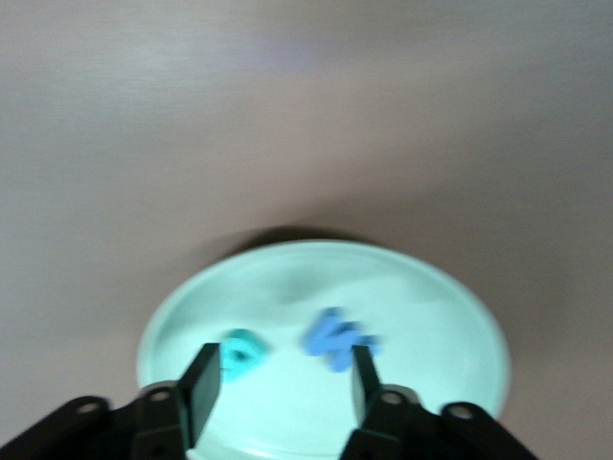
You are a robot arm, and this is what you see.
Question: how far the mint green plate at [288, 411] from gripper fingers
Use mm.
Answer: 102

